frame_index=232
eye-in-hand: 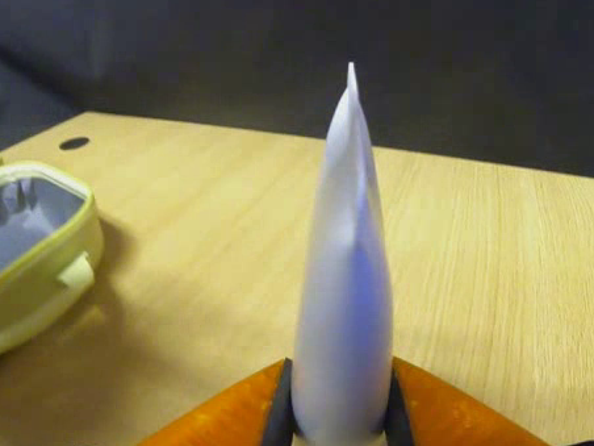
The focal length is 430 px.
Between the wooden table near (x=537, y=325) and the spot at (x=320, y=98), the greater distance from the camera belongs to the spot at (x=320, y=98).
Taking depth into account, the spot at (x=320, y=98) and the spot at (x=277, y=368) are 46cm apart.
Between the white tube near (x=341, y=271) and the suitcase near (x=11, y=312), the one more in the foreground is the white tube.
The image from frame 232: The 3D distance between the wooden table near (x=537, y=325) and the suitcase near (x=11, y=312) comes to 39cm.
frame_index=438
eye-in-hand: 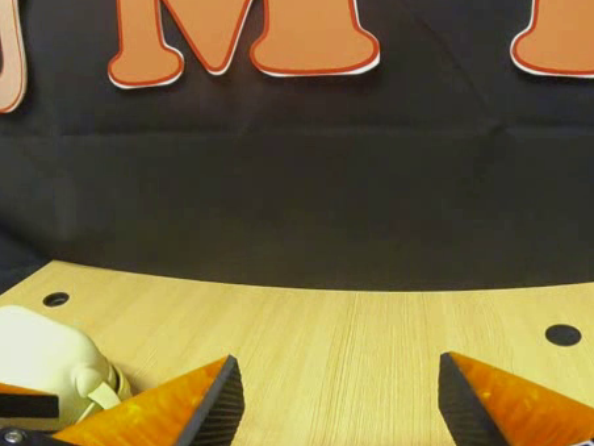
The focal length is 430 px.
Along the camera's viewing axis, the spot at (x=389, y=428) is 44cm out.
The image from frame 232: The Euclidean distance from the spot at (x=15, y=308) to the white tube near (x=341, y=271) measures 27cm.
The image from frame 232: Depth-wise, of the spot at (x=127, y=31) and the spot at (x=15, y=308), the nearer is the spot at (x=15, y=308).
